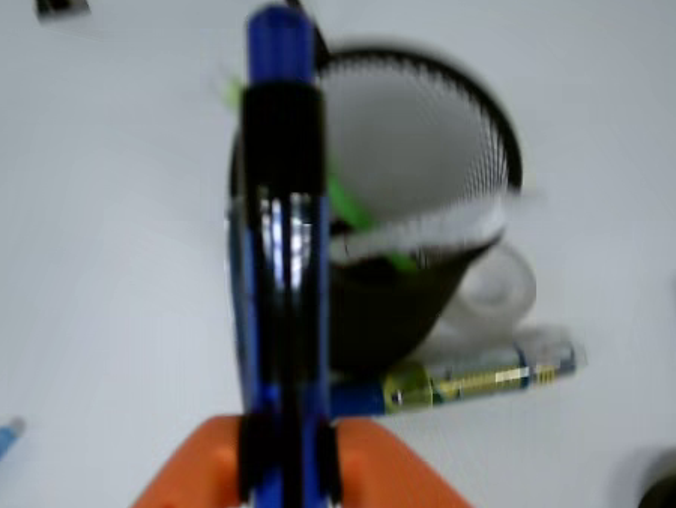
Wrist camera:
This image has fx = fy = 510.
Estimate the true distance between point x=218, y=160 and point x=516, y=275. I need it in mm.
169 mm.

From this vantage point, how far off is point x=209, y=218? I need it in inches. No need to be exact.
11 in.

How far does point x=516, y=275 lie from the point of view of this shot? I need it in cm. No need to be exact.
25 cm.

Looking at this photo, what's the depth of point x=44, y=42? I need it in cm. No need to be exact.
31 cm.

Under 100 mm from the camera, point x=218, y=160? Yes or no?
No.

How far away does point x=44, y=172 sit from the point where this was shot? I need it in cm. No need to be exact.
28 cm.

